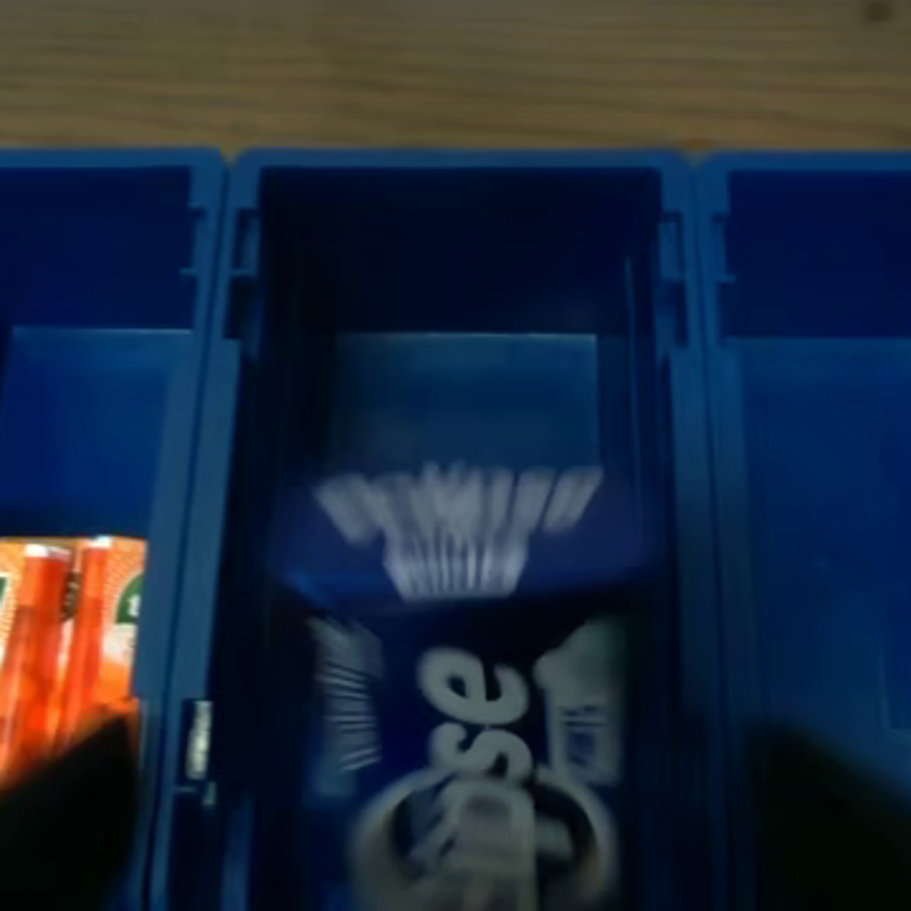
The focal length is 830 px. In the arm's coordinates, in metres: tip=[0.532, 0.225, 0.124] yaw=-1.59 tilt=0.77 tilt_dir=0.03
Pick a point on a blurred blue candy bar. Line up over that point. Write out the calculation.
Blurred blue candy bar: at (464, 735)
Where the gripper would land: (478, 708)
Error right in the image ~ -0.003 m
Error up in the image ~ -0.006 m
Image right, in the arm's axes = (cos(yaw), sin(yaw)) = (cos(-1.59), sin(-1.59)) = (-0.019, -1.000)
Image up, in the arm's axes = (-sin(yaw), cos(yaw)) = (1.000, -0.019)
Move = error right * image right + error up * image up = -0.003 * (-0.019, -1.000) + (-0.006) * (1.000, -0.019) = (-0.006, 0.003) m
Goal = tip + move = (0.532, 0.225) + (-0.006, 0.003) = (0.526, 0.228) m
Length of the move = sqrt((-0.006)**2 + 0.003**2) = 0.007 m
Lined up before the move (within 0.02 m)? 0.007 < 0.02, so yes
